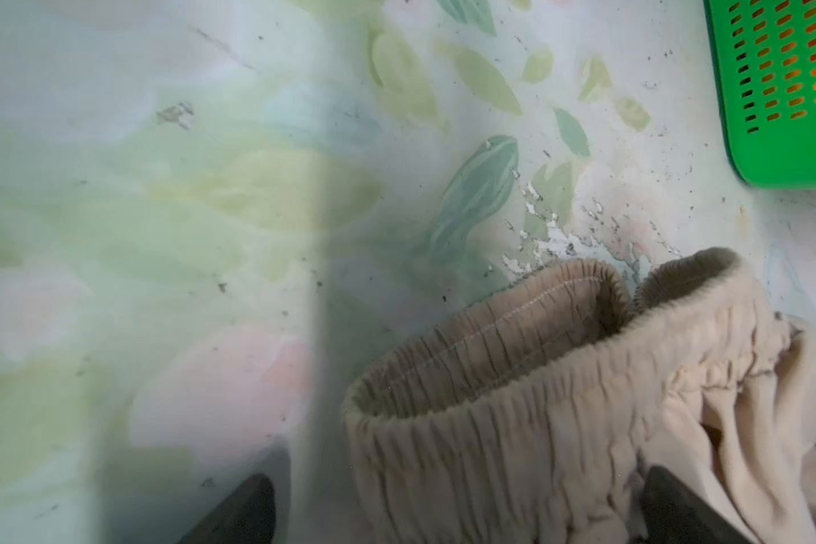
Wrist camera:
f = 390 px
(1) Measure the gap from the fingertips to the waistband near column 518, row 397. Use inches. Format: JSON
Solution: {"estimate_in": 1.2}
